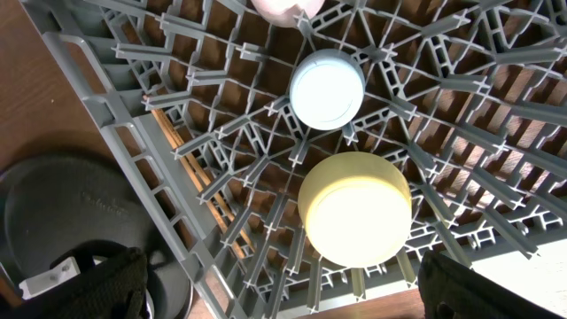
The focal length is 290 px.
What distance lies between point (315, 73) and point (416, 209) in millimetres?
215

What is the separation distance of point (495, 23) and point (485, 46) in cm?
2.1

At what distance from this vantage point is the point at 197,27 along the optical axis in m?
0.314

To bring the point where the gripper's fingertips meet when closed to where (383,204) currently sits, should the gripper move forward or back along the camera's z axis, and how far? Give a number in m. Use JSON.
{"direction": "forward", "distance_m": 0.166}

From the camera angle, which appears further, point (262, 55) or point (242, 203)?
point (242, 203)

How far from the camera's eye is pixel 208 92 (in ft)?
1.128

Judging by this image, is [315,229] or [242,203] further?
[242,203]

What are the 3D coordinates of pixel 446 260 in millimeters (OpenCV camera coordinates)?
(48, 30, 83)

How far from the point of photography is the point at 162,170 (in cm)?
32.6

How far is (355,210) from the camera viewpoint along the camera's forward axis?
266mm

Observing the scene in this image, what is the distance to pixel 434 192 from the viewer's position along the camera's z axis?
0.300 m

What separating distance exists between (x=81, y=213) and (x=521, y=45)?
601 millimetres

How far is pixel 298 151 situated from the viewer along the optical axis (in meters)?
0.321

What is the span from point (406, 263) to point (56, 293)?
0.331 metres

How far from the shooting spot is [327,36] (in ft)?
0.969

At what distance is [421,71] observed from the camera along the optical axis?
0.290 metres

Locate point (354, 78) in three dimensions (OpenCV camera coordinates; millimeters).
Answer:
(56, -61, 218)

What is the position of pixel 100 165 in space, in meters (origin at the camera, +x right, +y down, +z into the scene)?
(-0.257, 0.010, 0.407)

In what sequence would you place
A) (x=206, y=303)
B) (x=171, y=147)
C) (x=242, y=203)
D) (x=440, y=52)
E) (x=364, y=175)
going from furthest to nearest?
(x=242, y=203) → (x=171, y=147) → (x=206, y=303) → (x=440, y=52) → (x=364, y=175)

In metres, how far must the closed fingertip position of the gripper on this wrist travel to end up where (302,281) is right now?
0.330

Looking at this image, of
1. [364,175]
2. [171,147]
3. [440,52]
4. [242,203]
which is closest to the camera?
[364,175]

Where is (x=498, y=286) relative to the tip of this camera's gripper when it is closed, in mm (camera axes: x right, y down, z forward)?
(52, -4, -27)

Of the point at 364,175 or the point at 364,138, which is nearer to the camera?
the point at 364,175

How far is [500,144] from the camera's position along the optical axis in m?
0.232

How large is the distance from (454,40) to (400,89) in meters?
0.065

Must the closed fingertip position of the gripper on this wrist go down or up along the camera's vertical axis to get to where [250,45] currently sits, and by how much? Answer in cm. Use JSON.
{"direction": "up", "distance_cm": 14.7}

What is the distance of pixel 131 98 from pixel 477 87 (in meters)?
0.358
